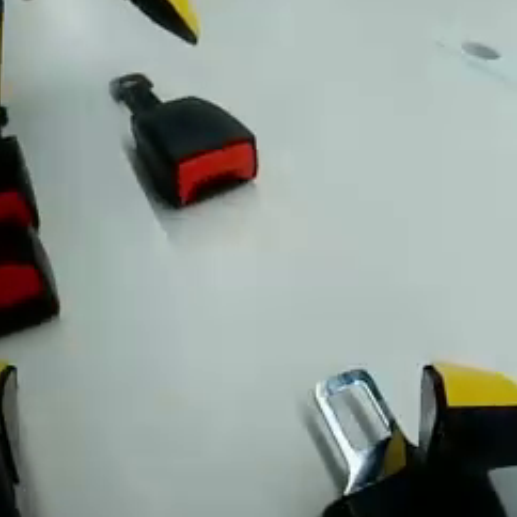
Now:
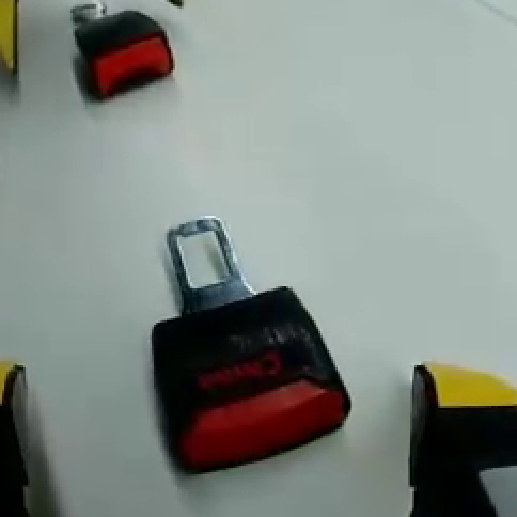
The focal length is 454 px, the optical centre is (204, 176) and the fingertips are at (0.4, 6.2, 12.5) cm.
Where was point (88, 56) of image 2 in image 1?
[152, 151]
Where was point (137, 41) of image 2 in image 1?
[220, 148]
